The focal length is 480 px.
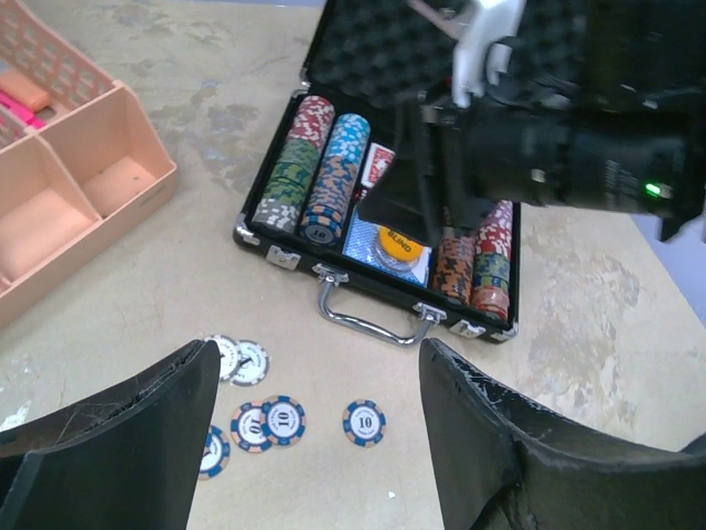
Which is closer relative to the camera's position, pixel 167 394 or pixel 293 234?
pixel 167 394

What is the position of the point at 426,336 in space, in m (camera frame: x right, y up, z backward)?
(0.073, -0.072, -0.479)

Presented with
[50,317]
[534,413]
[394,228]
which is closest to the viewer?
[534,413]

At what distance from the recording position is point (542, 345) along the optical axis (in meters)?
0.53

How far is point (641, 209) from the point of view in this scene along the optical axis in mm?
237

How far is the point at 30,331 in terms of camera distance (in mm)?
352

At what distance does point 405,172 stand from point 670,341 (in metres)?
0.51

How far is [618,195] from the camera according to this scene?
0.24 m

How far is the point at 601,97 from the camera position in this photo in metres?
0.22

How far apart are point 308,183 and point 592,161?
283 millimetres

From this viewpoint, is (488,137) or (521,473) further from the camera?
(488,137)

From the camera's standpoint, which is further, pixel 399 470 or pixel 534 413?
pixel 399 470

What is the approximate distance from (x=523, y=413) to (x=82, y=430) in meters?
0.08

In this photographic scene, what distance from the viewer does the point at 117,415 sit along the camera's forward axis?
84mm

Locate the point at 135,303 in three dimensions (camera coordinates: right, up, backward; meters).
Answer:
(-0.183, -0.032, -0.391)

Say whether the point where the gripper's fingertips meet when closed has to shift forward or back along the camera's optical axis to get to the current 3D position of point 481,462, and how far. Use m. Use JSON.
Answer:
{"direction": "back", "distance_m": 0.064}

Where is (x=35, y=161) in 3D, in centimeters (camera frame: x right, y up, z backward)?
(-24.0, 7.8, -34.9)

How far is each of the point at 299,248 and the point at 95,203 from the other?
186mm

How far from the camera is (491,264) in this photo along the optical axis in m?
0.50

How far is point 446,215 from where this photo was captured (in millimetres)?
302

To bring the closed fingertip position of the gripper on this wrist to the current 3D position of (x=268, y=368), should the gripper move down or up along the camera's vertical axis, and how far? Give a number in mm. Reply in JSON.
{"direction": "down", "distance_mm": 62}

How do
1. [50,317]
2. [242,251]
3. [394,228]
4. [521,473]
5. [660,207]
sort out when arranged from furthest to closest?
[242,251], [50,317], [394,228], [660,207], [521,473]

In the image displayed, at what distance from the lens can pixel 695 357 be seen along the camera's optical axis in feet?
2.02

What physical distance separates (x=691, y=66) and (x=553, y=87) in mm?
73

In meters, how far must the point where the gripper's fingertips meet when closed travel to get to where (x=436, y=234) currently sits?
0.18

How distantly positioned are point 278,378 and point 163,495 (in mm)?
310

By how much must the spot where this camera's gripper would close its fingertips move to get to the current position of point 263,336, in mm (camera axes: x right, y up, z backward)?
(-69, -37, -270)
